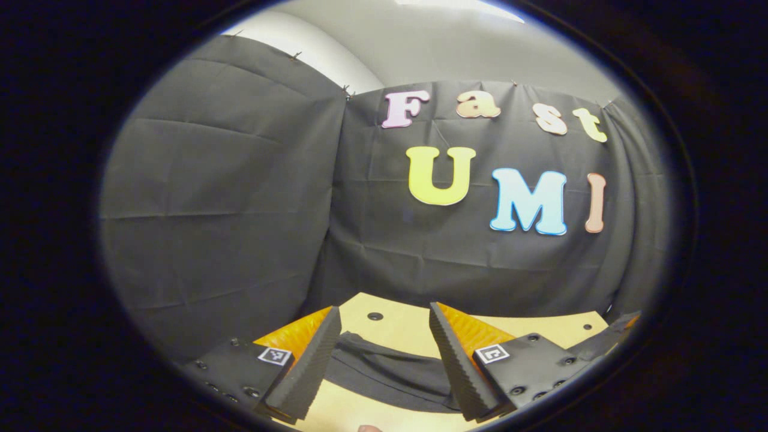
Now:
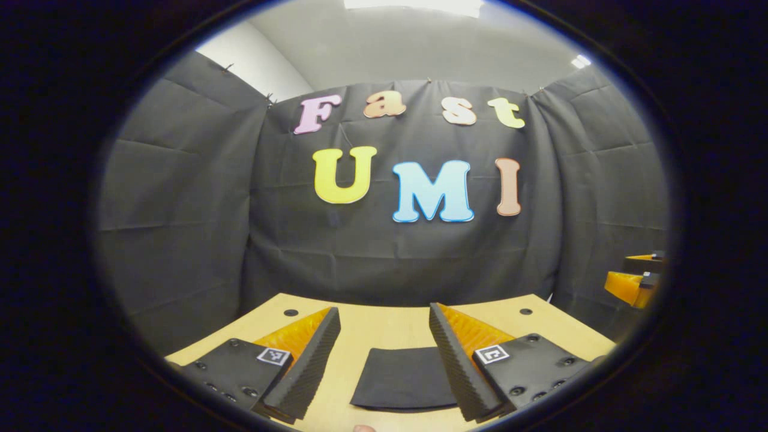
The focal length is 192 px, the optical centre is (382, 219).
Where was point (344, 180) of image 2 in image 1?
[441, 180]
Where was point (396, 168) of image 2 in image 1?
[495, 173]
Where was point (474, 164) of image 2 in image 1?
[570, 177]
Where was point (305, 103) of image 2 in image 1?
[390, 96]
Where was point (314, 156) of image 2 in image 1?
[408, 152]
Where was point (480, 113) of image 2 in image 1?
[569, 123]
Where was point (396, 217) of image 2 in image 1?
[493, 224]
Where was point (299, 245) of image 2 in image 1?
[384, 243]
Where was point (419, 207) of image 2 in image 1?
[516, 217]
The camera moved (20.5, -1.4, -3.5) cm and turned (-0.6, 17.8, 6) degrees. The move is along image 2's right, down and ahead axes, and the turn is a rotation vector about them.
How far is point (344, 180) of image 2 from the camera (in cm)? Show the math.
Match in image 1: (441, 180)
Lens distortion: too large to triangulate
Depth by eye ≈ 109.9 cm
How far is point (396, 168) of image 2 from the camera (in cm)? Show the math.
Match in image 1: (495, 173)
Lens distortion: too large to triangulate
Depth by eye ≈ 103.7 cm
